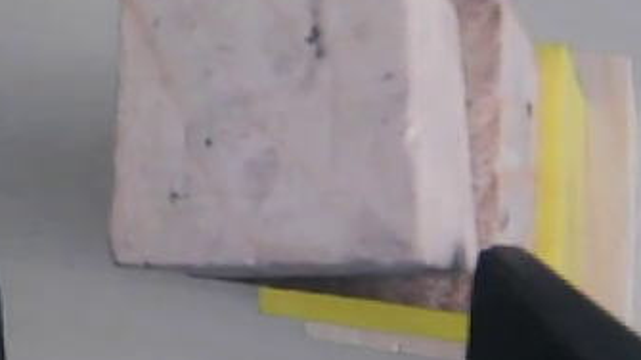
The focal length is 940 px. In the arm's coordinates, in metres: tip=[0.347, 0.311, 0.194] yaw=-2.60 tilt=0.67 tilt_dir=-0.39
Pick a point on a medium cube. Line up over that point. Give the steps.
Medium cube: pixel (500, 113)
Spot straight below the gripper: (381, 288)
Gap right in the picture ~ 0.029 m
Gap up in the picture ~ 0.029 m
Picture right, in the arm's axes = (cos(yaw), sin(yaw)) = (cos(-2.60), sin(-2.60)) = (-0.857, -0.516)
Picture up, in the arm's axes = (-sin(yaw), cos(yaw)) = (0.516, -0.857)
Move = gap right * picture right + gap up * picture up = 0.029 * (-0.857, -0.516) + 0.029 * (0.516, -0.857) = (-0.010, -0.040) m
New position = tip + move = (0.347, 0.311) + (-0.010, -0.040) = (0.337, 0.271) m
Distance to move = sqrt((-0.010)**2 + (-0.040)**2) = 0.041 m
Lined up already (within 0.02 m)? 0.041 >= 0.02, so no
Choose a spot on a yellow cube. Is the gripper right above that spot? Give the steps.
Yellow cube: pixel (557, 156)
Spot straight below the gripper: (381, 288)
Gap right in the picture ~ 0.032 m
Gap up in the picture ~ 0.026 m
Picture right, in the arm's axes = (cos(yaw), sin(yaw)) = (cos(-2.60), sin(-2.60)) = (-0.857, -0.516)
Picture up, in the arm's axes = (-sin(yaw), cos(yaw)) = (0.516, -0.857)
Move = gap right * picture right + gap up * picture up = 0.032 * (-0.857, -0.516) + 0.026 * (0.516, -0.857) = (-0.014, -0.039) m
New position = tip + move = (0.347, 0.311) + (-0.014, -0.039) = (0.333, 0.272) m
Distance to move = sqrt((-0.014)**2 + (-0.039)**2) = 0.041 m
Lined up (within 0.02 m)? 0.041 >= 0.02, so no
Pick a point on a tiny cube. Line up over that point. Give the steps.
Tiny cube: pixel (276, 106)
Spot straight below the gripper: (381, 288)
Gap right in the picture ~ 0.007 m, ignoring height (the point only appears left of the landing spot because of the viewpoint)
Gap up in the picture ~ 0.026 m
Picture right, in the arm's axes = (cos(yaw), sin(yaw)) = (cos(-2.60), sin(-2.60)) = (-0.857, -0.516)
Picture up, in the arm's axes = (-sin(yaw), cos(yaw)) = (0.516, -0.857)
Move = gap right * picture right + gap up * picture up = 0.007 * (-0.857, -0.516) + 0.026 * (0.516, -0.857) = (0.007, -0.026) m
New position = tip + move = (0.347, 0.311) + (0.007, -0.026) = (0.354, 0.285) m
Distance to move = sqrt(0.007**2 + (-0.026)**2) = 0.027 m
Lined up already (within 0.02 m)? 0.027 >= 0.02, so no
